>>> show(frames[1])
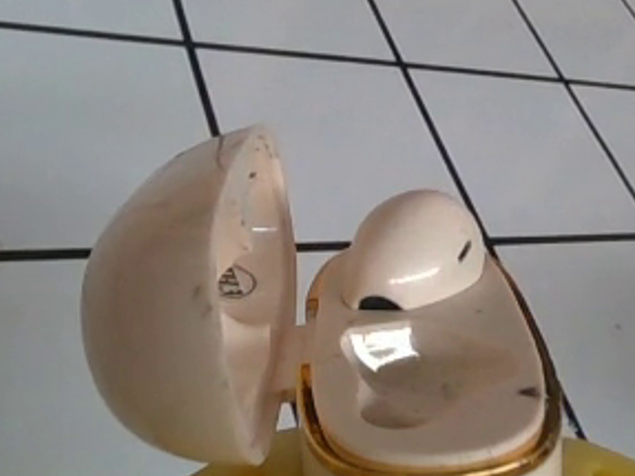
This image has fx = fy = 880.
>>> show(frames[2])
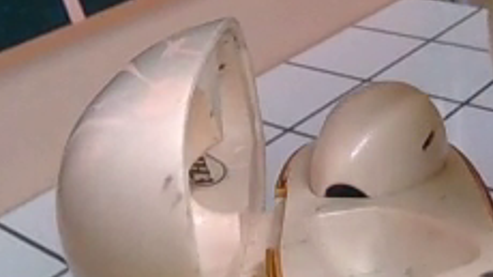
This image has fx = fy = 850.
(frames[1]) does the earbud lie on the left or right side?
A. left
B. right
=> B. right
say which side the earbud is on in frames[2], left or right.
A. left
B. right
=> B. right
